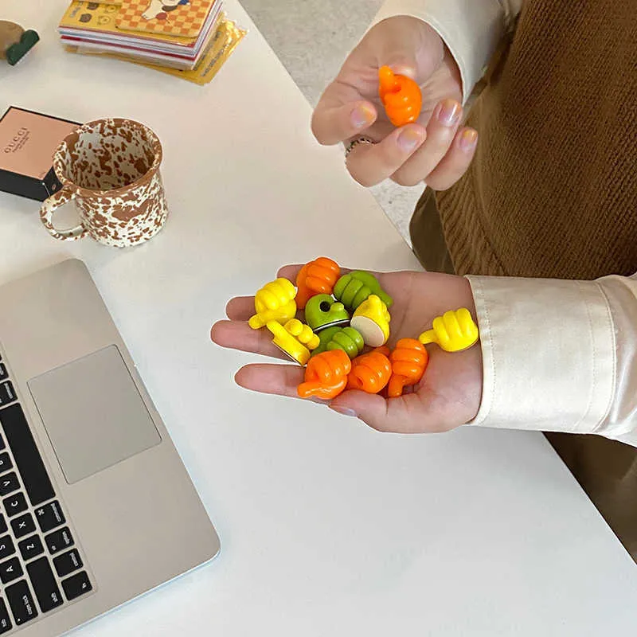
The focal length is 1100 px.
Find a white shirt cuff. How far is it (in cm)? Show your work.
Position in the image: (545, 353)
Endpoints: (521, 279), (570, 431)
Apparent span = sqrt((570 - 521)^2 + (431 - 279)^2) = 160 px
Physical span: about 9.4 cm
Distance from the camera = focal length * physical span / apparent span = 1100 * 9.4 / 160 = 64.6 cm
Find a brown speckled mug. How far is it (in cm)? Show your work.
Position in the image: (110, 184)
Endpoints: (105, 244), (115, 119)
Apparent span = sqrt((115 - 105)^2 + (244 - 119)^2) = 125 px
Physical span: about 8.8 cm
Distance from the camera = focal length * physical span / apparent span = 1100 * 8.8 / 125 = 77.4 cm
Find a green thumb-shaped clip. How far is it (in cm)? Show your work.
Position in the image: (359, 289)
Endpoints: (334, 287), (391, 297)
Apparent span = sqrt((391 - 334)^2 + (297 - 287)^2) = 58 px
Physical span: about 3.6 cm
Distance from the camera = focal length * physical span / apparent span = 1100 * 3.6 / 58 = 68.3 cm
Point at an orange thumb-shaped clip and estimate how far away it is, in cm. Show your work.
Position in the image: (399, 96)
Endpoints: (384, 66), (411, 121)
Apparent span = sqrt((411 - 384)^2 + (121 - 66)^2) = 61 px
Physical span: about 3.9 cm
Distance from the camera = focal length * physical span / apparent span = 1100 * 3.9 / 61 = 70.3 cm
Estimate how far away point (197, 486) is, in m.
0.690
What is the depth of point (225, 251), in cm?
78.7
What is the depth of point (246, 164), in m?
0.829
